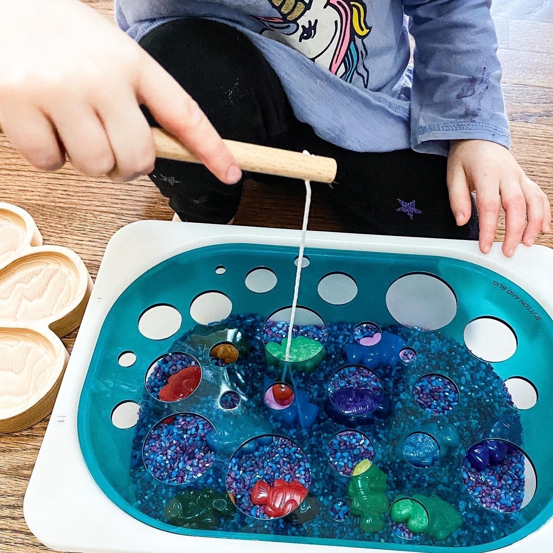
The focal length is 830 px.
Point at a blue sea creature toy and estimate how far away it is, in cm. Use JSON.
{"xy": [377, 352], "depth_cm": 64.6}
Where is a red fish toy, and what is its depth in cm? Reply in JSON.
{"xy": [278, 496], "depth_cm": 57.9}
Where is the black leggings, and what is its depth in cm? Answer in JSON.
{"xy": [275, 124], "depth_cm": 72.4}
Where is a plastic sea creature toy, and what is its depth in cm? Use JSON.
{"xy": [368, 496], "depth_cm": 57.8}
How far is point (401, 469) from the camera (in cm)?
59.2
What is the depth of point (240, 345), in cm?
65.2
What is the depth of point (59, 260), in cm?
75.1
